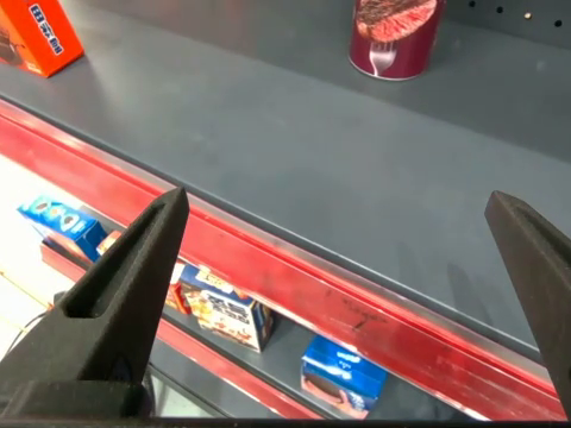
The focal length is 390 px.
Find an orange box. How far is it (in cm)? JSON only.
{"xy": [17, 30], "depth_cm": 27.6}
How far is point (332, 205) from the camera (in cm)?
24.7
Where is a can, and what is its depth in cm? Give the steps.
Location: (394, 23)
Edges: (351, 40), (434, 40)
Size in the image = 434 - 351 = 83 px
Real size ≈ 6.6 cm
Depth = focal length × real size / size in the image = 390 × 6.6 / 83 = 31.0 cm
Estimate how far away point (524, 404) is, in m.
0.211
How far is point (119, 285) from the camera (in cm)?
8.4
